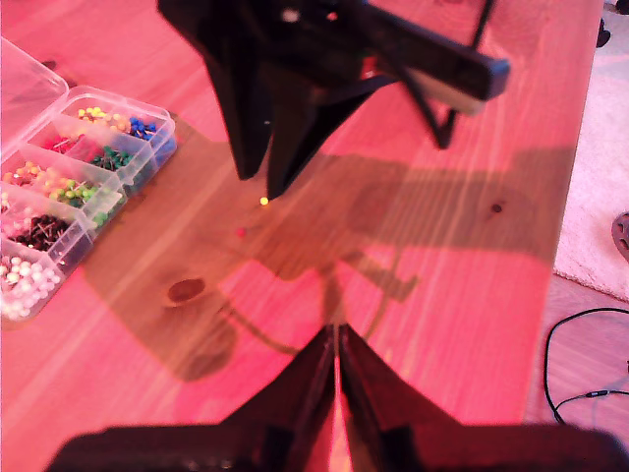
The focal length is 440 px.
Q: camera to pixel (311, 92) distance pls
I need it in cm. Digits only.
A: 14.8
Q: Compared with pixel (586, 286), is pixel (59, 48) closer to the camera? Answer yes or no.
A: Yes
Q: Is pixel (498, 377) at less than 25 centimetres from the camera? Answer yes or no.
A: Yes
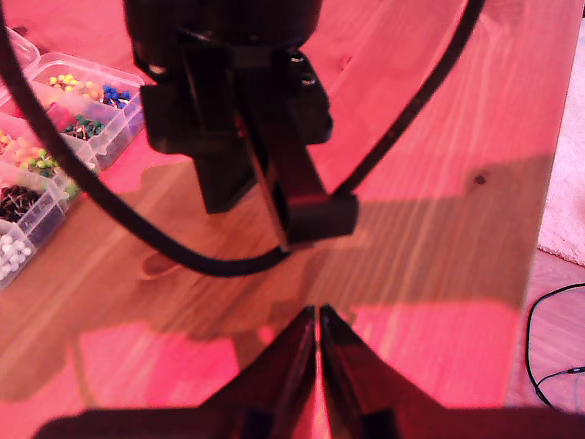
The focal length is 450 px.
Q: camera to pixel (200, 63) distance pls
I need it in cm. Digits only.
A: 12.7
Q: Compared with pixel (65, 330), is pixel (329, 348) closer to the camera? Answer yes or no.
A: Yes
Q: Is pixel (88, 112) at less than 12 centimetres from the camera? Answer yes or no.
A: No
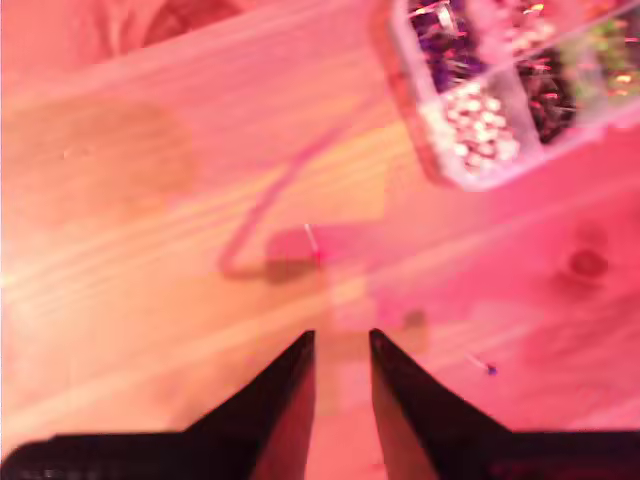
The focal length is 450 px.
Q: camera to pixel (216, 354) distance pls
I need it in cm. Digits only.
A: 16.2
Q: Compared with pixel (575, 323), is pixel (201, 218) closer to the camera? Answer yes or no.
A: Yes
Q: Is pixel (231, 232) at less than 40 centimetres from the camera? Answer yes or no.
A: Yes
